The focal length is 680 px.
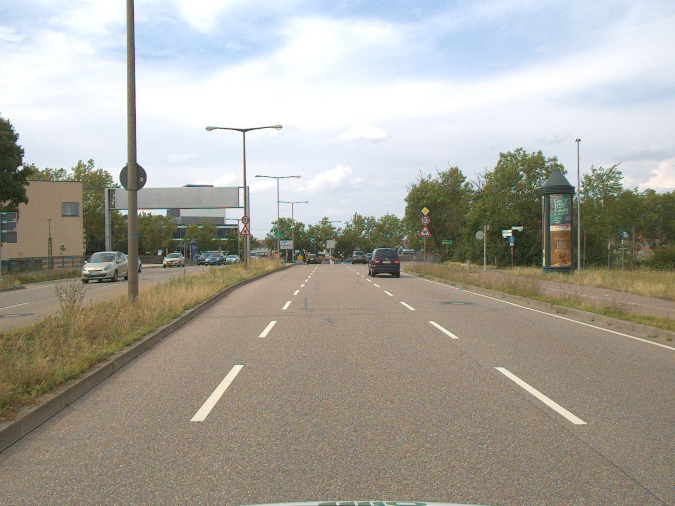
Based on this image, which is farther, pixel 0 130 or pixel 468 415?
pixel 0 130

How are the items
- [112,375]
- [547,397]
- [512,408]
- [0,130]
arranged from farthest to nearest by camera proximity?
[0,130], [112,375], [547,397], [512,408]

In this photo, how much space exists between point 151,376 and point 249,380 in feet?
4.04

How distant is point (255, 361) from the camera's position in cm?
948

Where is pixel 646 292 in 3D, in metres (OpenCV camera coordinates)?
(10.46, 1.25, 23.11)

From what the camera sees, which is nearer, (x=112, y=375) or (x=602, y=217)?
(x=112, y=375)

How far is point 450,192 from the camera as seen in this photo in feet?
248

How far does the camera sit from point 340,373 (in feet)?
28.2

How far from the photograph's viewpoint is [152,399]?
6996 mm

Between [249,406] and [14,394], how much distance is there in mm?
2109

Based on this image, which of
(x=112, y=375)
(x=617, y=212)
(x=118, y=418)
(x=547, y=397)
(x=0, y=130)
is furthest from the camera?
(x=617, y=212)

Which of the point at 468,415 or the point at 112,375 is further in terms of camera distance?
the point at 112,375

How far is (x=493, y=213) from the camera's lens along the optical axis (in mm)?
68417

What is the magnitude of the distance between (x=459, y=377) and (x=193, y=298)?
983 centimetres

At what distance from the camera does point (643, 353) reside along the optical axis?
414 inches

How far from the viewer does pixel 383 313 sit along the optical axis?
17075mm

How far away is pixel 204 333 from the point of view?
12528 millimetres

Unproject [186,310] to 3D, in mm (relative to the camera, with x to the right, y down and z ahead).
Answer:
(-3423, 1253, 15456)

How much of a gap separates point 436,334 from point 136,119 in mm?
8190

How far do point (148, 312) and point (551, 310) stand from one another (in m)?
10.6

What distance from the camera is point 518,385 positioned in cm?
793

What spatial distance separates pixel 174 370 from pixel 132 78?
8.80 meters

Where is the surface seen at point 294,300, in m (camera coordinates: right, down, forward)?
(-1.36, 1.41, 21.42)
